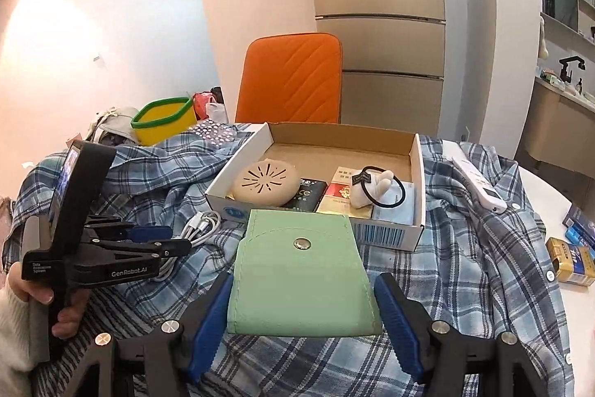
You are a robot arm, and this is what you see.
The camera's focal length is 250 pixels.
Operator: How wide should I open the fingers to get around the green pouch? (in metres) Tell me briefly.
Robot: Somewhere near 0.068 meters.
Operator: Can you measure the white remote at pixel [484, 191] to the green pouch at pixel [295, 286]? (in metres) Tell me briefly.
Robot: Roughly 0.255 meters in a straight line.
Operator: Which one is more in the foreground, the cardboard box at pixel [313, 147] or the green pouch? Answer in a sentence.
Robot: The nearer one is the green pouch.
